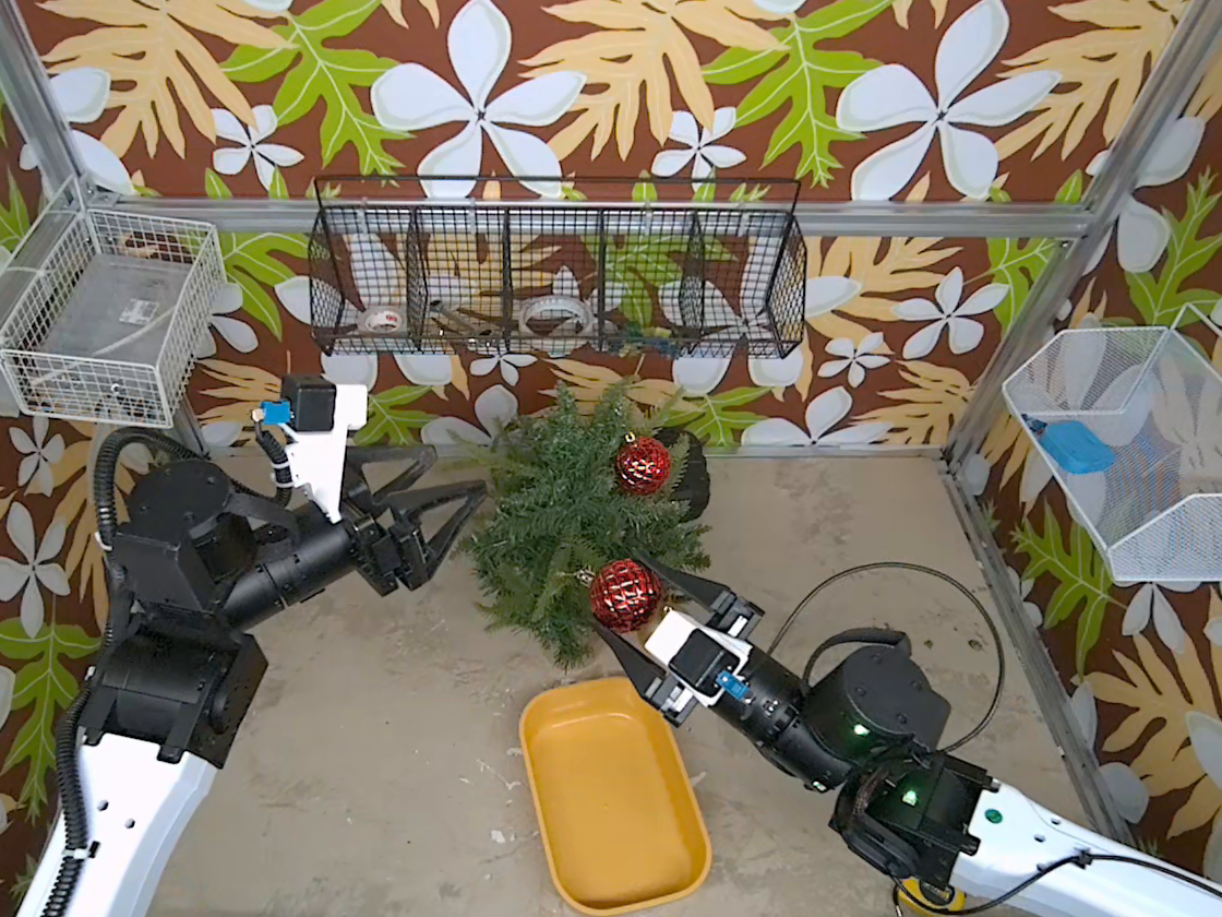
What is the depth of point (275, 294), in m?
1.050
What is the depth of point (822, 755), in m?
0.534
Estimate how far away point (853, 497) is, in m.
1.192
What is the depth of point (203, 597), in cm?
46.1
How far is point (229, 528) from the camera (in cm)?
45.6
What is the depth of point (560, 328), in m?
1.103
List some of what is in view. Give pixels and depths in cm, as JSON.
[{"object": "red faceted ball ornament", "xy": [643, 466], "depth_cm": 72.5}, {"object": "yellow plastic tray", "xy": [590, 750], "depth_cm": 91.6}, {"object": "black tree pot", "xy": [695, 486], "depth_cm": 111.0}, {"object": "white tape roll", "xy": [549, 311], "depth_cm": 100.5}]
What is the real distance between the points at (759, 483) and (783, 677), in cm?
68.8
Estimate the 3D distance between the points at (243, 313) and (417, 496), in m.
0.690
